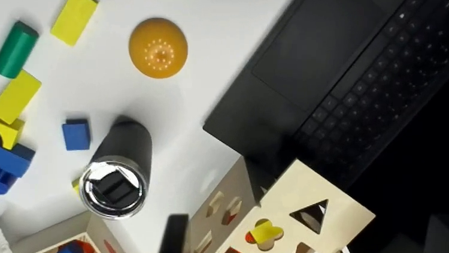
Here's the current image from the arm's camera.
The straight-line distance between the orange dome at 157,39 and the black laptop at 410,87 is 327 mm.
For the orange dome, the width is 70 mm.
